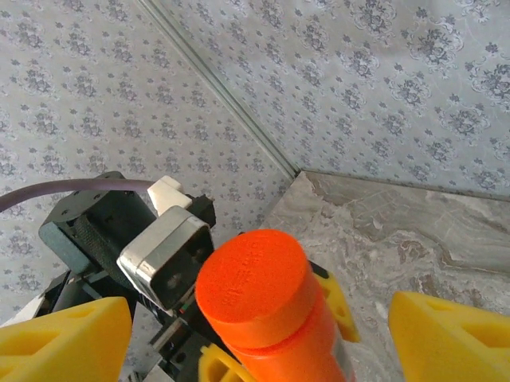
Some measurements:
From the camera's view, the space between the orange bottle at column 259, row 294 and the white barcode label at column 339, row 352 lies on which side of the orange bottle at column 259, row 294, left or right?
right
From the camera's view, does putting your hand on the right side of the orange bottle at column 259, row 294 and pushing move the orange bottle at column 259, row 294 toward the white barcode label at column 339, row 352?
no
